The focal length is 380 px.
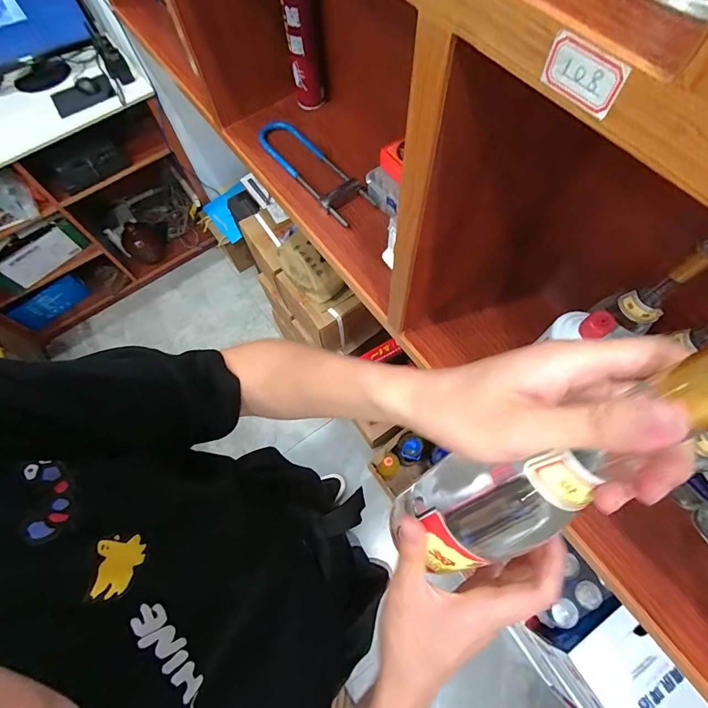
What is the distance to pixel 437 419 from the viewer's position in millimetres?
206

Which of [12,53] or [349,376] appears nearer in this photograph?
[349,376]

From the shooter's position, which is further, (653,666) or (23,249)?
(23,249)

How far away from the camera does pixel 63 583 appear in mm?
186

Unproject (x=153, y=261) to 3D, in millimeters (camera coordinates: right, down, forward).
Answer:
(-1031, -477, 1944)

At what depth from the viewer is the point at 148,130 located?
140.1 cm

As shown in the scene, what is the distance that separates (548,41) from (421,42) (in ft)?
0.34

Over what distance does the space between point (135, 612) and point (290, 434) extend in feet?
4.76

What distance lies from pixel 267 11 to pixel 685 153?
3.775 ft

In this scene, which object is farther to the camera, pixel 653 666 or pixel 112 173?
pixel 112 173

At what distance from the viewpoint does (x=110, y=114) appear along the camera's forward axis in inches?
53.75

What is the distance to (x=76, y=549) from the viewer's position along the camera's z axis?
0.20 meters

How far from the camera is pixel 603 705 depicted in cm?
76.1

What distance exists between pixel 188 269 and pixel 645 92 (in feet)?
6.88

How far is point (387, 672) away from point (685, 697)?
2.858ft

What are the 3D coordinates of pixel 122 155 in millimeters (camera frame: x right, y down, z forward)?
(-866, -740, 1414)

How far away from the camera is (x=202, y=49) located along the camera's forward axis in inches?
43.83

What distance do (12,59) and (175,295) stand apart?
99.9 cm

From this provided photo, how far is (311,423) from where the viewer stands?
1.64 metres

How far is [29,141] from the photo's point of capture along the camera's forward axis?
1.54 metres

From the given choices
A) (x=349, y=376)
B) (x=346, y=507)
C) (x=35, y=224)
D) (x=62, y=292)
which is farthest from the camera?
(x=62, y=292)

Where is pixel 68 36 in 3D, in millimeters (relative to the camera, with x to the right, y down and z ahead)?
(-976, -1083, 1294)

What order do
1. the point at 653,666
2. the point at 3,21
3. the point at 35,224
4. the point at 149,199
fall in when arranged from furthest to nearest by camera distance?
the point at 149,199
the point at 35,224
the point at 3,21
the point at 653,666
